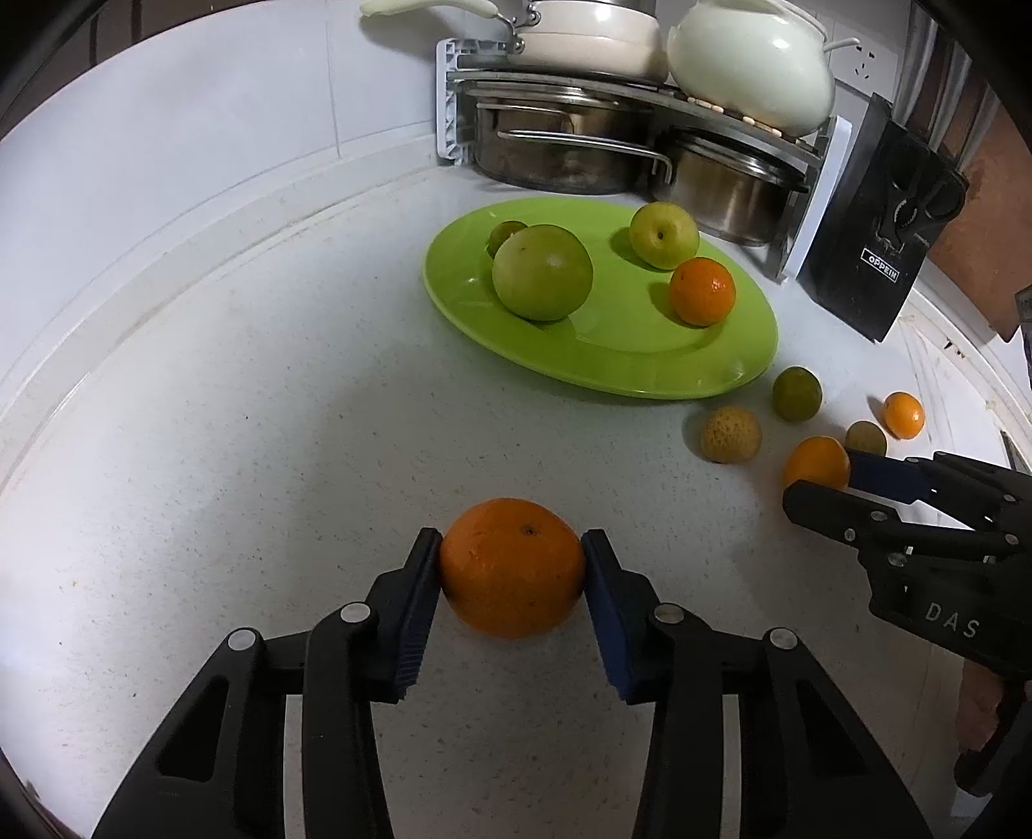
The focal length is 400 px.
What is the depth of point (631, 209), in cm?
28.0
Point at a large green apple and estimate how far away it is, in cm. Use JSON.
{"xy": [542, 273], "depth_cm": 17.1}
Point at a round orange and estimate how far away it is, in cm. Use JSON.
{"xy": [513, 566], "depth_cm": 9.7}
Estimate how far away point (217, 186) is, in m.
0.220
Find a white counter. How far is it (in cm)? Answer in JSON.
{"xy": [226, 452], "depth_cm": 15.2}
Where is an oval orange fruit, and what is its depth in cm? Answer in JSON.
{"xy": [814, 462], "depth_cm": 13.3}
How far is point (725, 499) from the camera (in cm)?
15.1
